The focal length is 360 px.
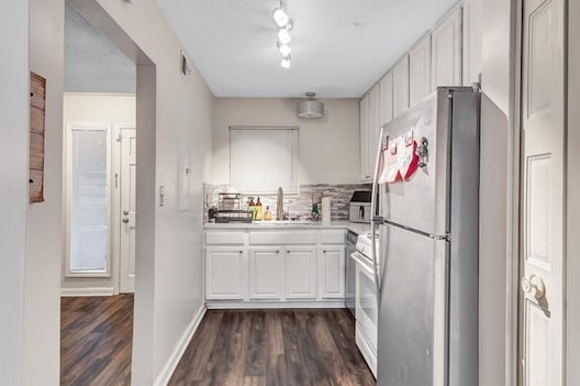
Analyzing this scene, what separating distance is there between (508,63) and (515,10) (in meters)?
0.17

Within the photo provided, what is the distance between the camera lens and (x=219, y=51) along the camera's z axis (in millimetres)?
2882

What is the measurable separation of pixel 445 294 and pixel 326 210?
2614 mm

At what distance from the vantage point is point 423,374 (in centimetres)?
141

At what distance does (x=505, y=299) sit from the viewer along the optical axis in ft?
4.13

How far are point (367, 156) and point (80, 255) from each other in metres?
3.45

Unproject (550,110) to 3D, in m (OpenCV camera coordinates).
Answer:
(0.77, -0.24, 1.08)

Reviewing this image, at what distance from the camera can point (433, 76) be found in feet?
7.79

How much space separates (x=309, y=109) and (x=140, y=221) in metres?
2.42

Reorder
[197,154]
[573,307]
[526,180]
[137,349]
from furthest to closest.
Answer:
1. [197,154]
2. [137,349]
3. [526,180]
4. [573,307]

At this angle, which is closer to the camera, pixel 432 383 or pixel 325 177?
pixel 432 383

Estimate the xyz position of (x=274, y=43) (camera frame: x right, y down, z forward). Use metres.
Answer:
(-0.12, -1.10, 2.73)

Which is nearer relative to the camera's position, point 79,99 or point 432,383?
point 432,383

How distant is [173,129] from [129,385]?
5.51ft

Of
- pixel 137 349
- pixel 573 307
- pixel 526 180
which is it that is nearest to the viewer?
pixel 573 307

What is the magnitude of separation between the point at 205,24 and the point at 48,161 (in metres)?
1.64

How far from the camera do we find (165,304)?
7.64 ft

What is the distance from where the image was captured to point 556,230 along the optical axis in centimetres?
104

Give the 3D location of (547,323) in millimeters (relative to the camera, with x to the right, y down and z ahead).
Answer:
(777, 395, 1082)

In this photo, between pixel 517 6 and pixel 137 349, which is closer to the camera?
pixel 517 6

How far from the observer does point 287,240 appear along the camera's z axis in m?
3.72

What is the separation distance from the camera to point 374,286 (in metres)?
2.36

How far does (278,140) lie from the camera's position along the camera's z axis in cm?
428
